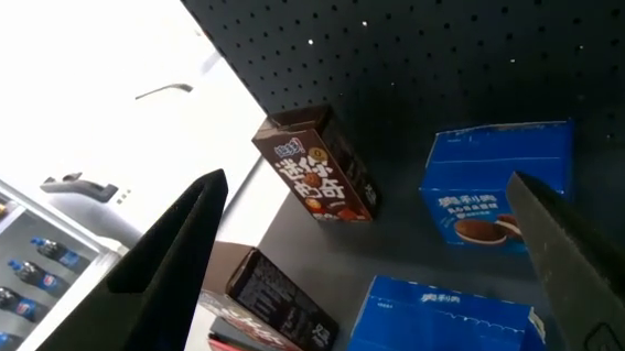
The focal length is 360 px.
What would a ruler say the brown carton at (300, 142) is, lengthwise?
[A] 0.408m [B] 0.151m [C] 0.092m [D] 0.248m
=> B
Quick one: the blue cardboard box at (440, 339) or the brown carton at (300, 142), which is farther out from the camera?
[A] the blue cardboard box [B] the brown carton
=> B
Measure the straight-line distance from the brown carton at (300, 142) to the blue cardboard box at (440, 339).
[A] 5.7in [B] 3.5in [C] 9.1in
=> C
